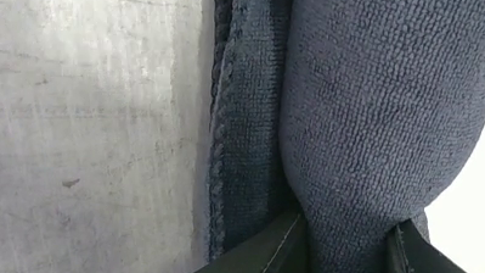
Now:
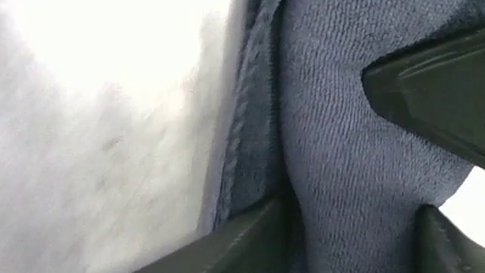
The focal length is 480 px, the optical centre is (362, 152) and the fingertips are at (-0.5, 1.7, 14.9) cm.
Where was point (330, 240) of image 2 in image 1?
[323, 261]
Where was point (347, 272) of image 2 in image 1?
out of view
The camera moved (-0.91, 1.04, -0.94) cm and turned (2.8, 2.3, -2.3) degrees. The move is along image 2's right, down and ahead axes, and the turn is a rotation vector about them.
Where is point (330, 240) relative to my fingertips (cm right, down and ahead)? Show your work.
Match in image 1: (323, 261)
Lens distortion: small
Without the rotation = (323, 261) rotated by (-2.8, -2.3, 2.3) degrees = (298, 284)
Parallax in y = 284 − 240 = 44 px
Pixels from centre = 284 − 152 = 132 px
Depth = (focal length × move down − pixels from centre × move ahead) ÷ parallax = (480 × 1.04 − 132 × (-0.94)) ÷ 44 = (499.2 − (-124.08)) ÷ 44 = 623.28 ÷ 44 = 14.2 cm
Right of the camera = (x − centre x) × depth ÷ focal length = (330 − 362) × 14.2 ÷ 480 = -0.9 cm
Down from the camera = (y − centre y) × depth ÷ focal length = (240 − 152) × 14.2 ÷ 480 = 2.6 cm
Offset = (right, down, depth) − fingertips = (-0.9, 2.6, 14.2) − (-0.5, 1.7, 14.9) = (-0.4, 0.9, -0.7) cm
If I closed now, would that point be between the fingertips? yes
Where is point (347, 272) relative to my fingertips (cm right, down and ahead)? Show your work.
Match in image 1: out of view, so can't triangulate
Depth ≈ 14.0 cm
Right of the camera = (x − centre x) × depth ÷ focal length = (347 − 362) × 14.0 ÷ 480 = -0.4 cm
Down from the camera = (y − centre y) × depth ÷ focal length = (272 − 152) × 14.0 ÷ 480 = 3.5 cm
Offset = (right, down, depth) − fingertips = (-0.4, 3.5, 14.0) − (-0.5, 1.7, 14.9) = (0.1, 1.8, -0.9) cm
If I closed now, would that point be between the fingertips? yes
